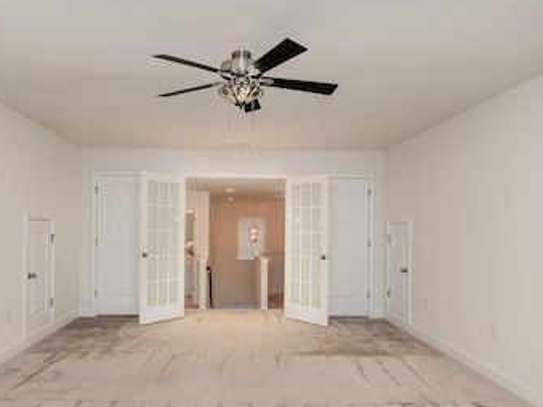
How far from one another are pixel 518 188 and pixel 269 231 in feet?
37.3

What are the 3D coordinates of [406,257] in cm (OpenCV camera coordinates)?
(170, 70, 615)

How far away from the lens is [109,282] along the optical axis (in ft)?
21.4

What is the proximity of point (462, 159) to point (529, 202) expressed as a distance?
3.77ft

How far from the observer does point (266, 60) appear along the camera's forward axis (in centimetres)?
256

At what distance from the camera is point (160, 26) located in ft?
8.77

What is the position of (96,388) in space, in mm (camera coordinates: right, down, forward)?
(-1387, 1466, 3537)

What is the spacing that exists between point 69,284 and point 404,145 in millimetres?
4765

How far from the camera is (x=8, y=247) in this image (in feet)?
14.2

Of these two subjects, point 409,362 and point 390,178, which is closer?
point 409,362

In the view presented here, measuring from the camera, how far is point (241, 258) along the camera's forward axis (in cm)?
1470

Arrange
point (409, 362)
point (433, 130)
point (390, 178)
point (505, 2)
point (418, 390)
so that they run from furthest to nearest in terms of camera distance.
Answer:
point (390, 178), point (433, 130), point (409, 362), point (418, 390), point (505, 2)

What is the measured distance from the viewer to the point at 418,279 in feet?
18.8

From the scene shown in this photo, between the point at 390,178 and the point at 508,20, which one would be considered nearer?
the point at 508,20

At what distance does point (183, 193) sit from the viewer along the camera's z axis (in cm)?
666

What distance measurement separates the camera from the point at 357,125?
530 centimetres

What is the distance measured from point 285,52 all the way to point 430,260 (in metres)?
3.75

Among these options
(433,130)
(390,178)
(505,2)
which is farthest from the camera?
(390,178)

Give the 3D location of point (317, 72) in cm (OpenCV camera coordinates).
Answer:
(32, -94, 349)

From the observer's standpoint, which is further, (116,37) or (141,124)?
(141,124)

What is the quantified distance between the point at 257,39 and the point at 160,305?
171 inches

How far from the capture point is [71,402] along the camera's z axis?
10.6 ft

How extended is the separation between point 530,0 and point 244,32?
4.83 feet
